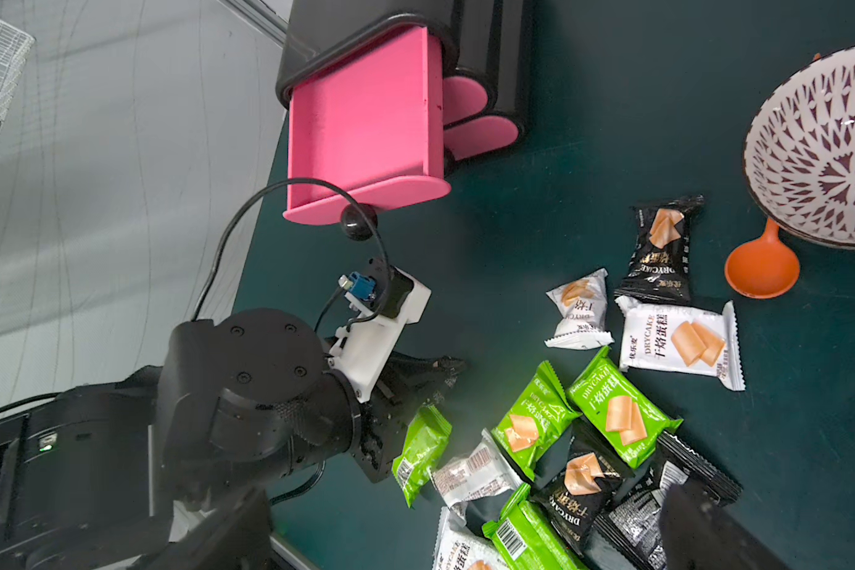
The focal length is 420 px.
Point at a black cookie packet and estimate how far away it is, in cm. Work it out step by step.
Position in the image: (656, 279)
Endpoints: (652, 302), (665, 201)
Size in the image = √((665 - 652)² + (302 - 201)²) = 102 px
Physical size ≈ 7.6 cm
Depth = focal length × physical size / size in the image = 420 × 7.6 / 102 = 31.3 cm
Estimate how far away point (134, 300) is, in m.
0.65
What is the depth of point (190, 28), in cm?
65.8
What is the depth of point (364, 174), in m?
0.37
